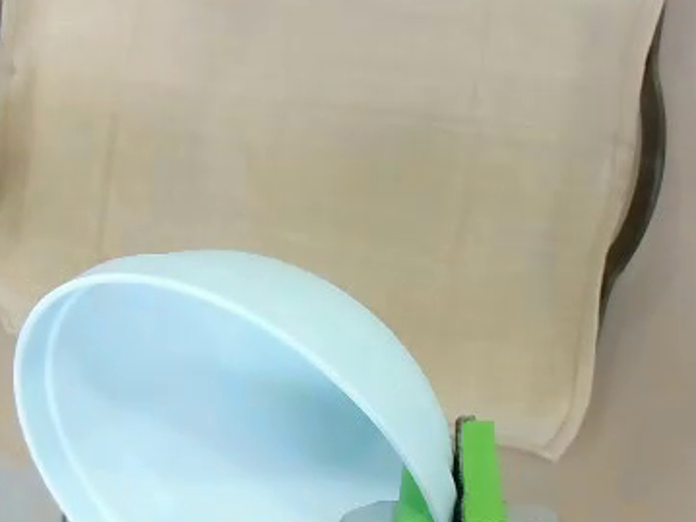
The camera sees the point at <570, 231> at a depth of 36.0cm.
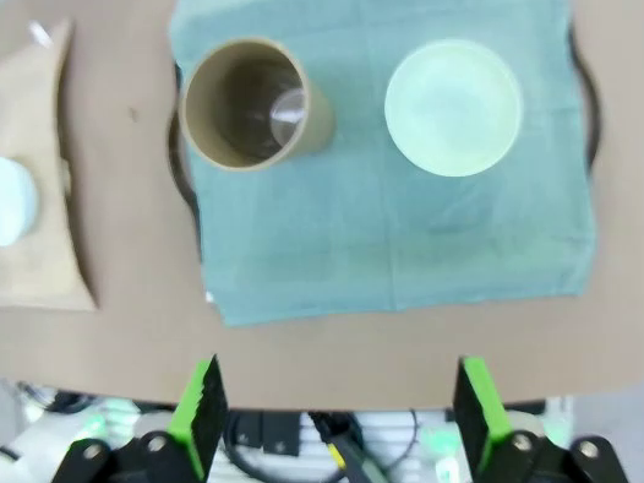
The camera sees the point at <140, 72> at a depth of 45.1cm.
